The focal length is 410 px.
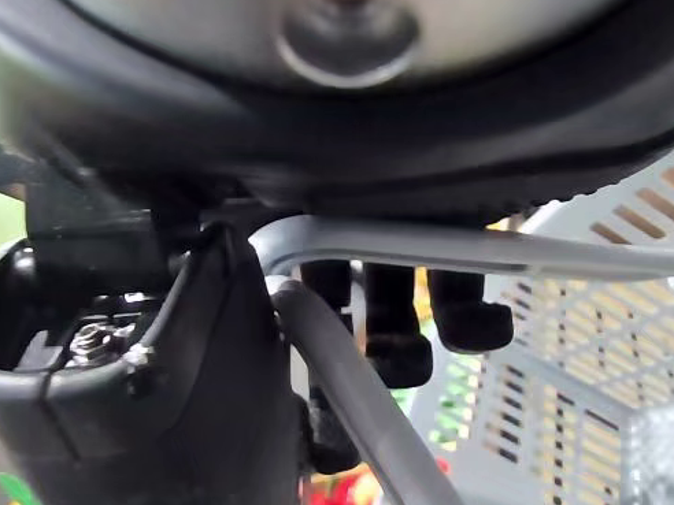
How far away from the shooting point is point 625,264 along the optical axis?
11.2 centimetres

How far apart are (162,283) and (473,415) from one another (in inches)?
11.55

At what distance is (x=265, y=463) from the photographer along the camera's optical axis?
68mm

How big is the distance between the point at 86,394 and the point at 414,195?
0.054m

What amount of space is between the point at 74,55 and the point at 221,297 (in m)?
0.034

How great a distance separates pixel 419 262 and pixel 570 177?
35 millimetres

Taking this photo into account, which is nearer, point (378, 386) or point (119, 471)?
point (119, 471)

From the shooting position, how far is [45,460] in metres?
0.048

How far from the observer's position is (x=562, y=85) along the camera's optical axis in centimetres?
5.4

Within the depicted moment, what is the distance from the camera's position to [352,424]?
0.270ft

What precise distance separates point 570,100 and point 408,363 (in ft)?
0.288

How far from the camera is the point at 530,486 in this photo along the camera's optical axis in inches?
11.49

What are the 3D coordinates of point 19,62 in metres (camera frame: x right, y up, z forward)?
(-0.036, 0.021, 0.046)

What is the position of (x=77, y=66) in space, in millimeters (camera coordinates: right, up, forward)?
(-29, 21, 46)

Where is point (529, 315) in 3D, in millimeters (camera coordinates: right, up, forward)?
(148, -49, 328)

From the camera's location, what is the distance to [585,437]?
1.057ft

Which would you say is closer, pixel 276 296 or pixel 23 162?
pixel 23 162

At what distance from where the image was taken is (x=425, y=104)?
0.181ft

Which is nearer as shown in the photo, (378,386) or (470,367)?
(378,386)

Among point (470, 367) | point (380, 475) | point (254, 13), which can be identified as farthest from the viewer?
point (470, 367)

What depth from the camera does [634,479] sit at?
311 mm

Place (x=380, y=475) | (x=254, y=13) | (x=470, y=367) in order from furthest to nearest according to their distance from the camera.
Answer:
(x=470, y=367) → (x=380, y=475) → (x=254, y=13)
